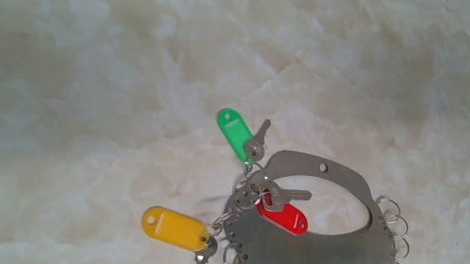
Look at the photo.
> To push the yellow-tagged key at (167, 226) toward the green-tagged key at (247, 144), should I put my hand on the left or right side of the yellow-tagged key at (167, 226), as seen from the camera?
(1) left (2) right
1
> Dragging the mouse pointer from the red-tagged key at (291, 219) to the yellow-tagged key at (167, 226) in this image, which way would it move, left or right?
(1) left (2) right
1
